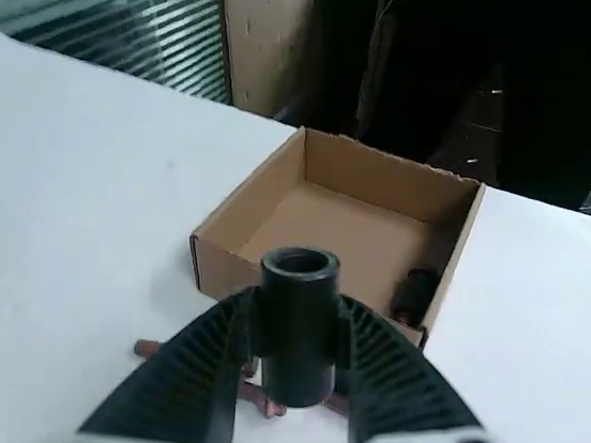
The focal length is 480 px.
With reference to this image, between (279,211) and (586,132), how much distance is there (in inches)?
22.15

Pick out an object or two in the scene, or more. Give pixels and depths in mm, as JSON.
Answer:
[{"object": "box", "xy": [241, 243], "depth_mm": 358}, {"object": "black sleeve", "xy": [299, 319], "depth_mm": 123}]

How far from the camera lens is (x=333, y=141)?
1.293 feet

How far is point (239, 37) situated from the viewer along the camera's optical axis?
1073mm

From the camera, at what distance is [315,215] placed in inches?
15.66

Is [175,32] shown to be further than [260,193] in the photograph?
Yes

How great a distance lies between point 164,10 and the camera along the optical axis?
0.928m

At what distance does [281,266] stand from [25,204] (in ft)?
1.127

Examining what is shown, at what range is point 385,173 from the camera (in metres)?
0.384

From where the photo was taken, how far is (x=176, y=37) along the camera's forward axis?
0.965 meters

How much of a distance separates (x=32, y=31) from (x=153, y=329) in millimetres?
686

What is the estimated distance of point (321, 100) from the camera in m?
1.557

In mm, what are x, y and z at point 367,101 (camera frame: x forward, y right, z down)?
(1121, 168, -279)

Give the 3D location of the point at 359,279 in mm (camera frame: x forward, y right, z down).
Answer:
(345, 46, 42)

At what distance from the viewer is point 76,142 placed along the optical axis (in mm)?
470

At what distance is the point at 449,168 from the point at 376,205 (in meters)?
0.877

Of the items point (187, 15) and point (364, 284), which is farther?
point (187, 15)

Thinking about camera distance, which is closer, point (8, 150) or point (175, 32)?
point (8, 150)
